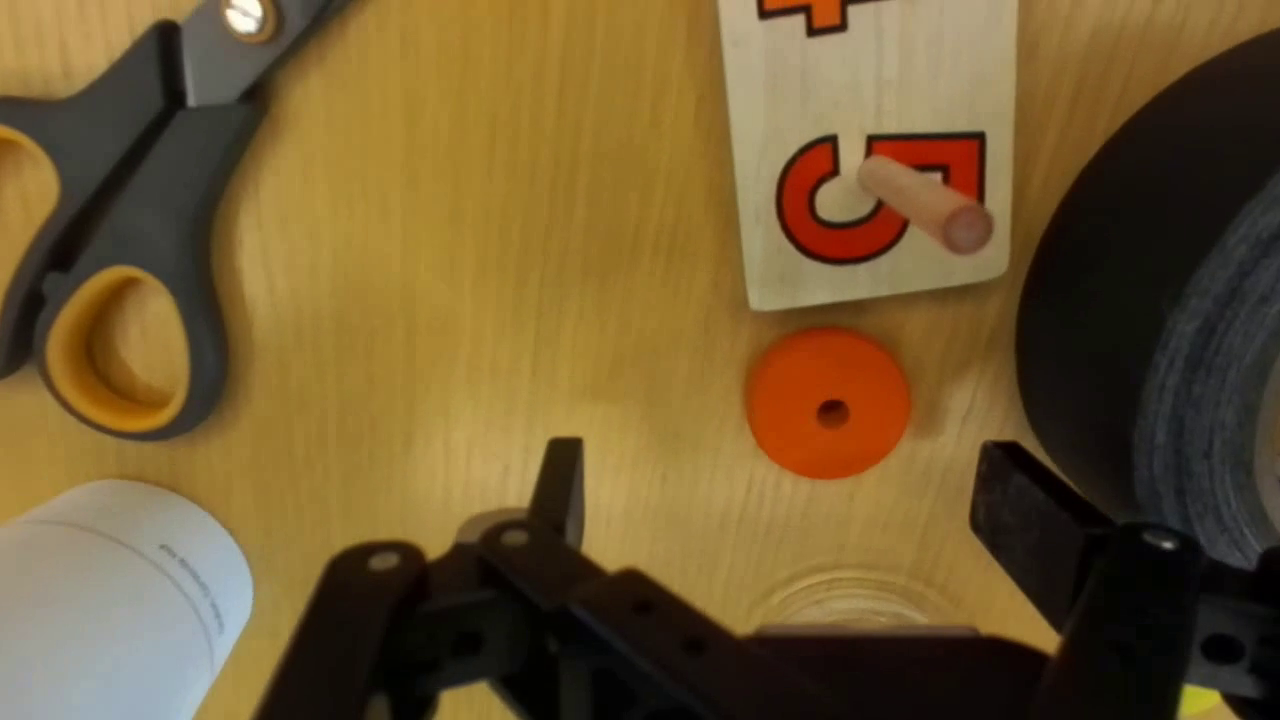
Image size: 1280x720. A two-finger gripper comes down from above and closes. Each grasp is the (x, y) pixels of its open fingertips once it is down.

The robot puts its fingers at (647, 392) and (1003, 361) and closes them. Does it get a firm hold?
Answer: No

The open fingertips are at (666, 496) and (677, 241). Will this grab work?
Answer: No

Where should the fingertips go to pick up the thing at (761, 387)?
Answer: [[822, 507], [843, 274]]

